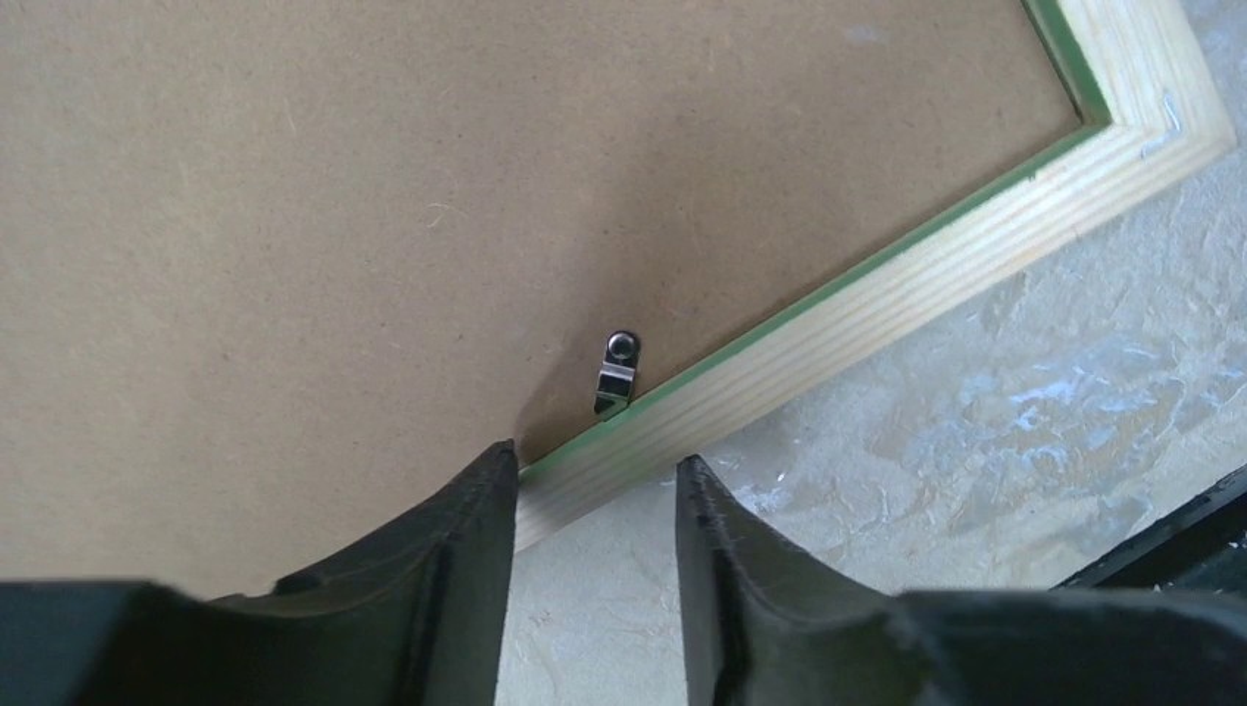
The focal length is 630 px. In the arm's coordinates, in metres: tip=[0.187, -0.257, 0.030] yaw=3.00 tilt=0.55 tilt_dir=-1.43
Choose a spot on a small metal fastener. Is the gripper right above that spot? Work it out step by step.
Small metal fastener: at (621, 356)
Going straight down, the gripper lands at: (602, 455)
Error right in the picture ≈ 0.004 m
Error up in the picture ≈ 0.026 m
Picture right, in the arm's axes = (cos(yaw), sin(yaw)) = (cos(3.00), sin(3.00)) = (-0.990, 0.141)
Picture up, in the arm's axes = (-sin(yaw), cos(yaw)) = (-0.141, -0.990)
Move = error right × picture right + error up × picture up = 0.004 × (-0.990, 0.141) + 0.026 × (-0.141, -0.990) = (-0.008, -0.025) m
New position = tip + move = (0.187, -0.257) + (-0.008, -0.025) = (0.179, -0.282) m
Length of the move = √((-0.008)² + (-0.025)²) = 0.026 m
Lined up (within 0.02 m)? 0.026 ≥ 0.02, so no
